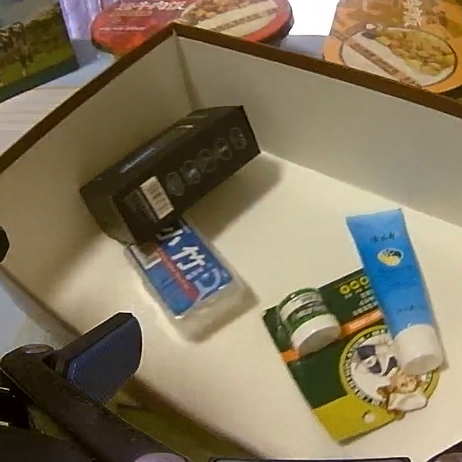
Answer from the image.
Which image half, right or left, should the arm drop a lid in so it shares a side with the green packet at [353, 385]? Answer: Right
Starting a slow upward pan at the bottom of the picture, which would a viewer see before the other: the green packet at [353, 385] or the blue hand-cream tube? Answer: The green packet
